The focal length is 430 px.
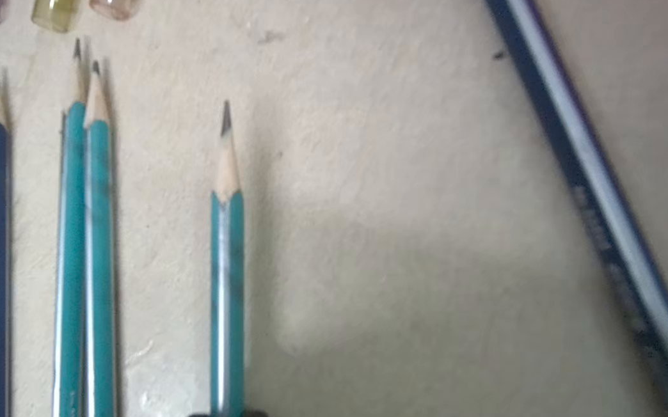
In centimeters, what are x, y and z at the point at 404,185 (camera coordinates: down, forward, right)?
(-0.5, 10.1, 1.4)

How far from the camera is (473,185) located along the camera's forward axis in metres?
0.100

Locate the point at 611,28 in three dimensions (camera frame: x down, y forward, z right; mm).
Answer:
(-33, 99, 52)

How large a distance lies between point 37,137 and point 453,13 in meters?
0.114

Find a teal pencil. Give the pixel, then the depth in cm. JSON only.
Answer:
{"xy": [228, 251], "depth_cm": 9.9}

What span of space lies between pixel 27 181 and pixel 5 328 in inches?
1.61

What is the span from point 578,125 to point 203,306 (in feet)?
0.280

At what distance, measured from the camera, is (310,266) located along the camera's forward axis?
102 mm

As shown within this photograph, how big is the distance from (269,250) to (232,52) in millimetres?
48

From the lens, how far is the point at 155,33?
0.357ft

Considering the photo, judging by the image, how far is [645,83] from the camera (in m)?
0.098

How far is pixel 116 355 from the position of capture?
10.6 centimetres

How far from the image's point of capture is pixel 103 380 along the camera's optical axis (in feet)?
0.336

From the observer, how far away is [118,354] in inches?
4.15

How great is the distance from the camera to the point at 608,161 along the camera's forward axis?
93 millimetres
